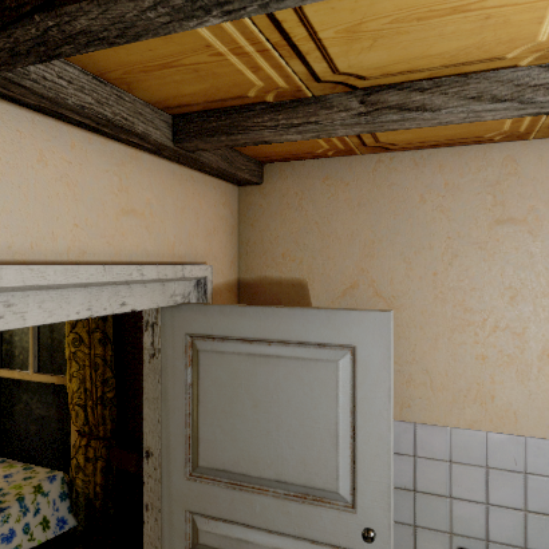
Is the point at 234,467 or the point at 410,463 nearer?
the point at 234,467

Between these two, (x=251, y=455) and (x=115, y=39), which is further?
(x=251, y=455)

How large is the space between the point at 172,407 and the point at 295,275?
0.98 meters

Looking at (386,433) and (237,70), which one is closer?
(237,70)

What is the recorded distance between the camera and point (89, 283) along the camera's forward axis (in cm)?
155

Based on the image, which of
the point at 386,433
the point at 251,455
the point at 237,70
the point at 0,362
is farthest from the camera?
the point at 0,362

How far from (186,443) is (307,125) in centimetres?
156

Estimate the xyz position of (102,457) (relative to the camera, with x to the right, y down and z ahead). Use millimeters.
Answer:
(-1135, 1209, 2936)

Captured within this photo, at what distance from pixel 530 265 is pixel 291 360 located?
127cm

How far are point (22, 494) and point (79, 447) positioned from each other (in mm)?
388

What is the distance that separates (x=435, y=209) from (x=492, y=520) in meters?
1.61

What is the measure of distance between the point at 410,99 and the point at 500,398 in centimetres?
156

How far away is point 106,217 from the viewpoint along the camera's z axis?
168 centimetres

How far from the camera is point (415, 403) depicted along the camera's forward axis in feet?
7.48

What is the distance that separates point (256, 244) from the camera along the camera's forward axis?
2.63 meters

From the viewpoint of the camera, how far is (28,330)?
348cm

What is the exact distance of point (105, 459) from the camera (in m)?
2.94

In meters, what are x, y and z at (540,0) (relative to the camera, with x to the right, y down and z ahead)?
(0.62, -0.63, 0.95)

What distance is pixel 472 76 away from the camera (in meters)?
1.33

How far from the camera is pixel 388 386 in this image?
67.5 inches

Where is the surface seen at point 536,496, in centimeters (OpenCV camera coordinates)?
(129, 108, 207)

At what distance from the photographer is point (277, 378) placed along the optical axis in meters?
1.90

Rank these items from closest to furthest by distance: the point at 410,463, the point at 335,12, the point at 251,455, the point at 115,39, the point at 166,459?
the point at 115,39 → the point at 335,12 → the point at 251,455 → the point at 166,459 → the point at 410,463
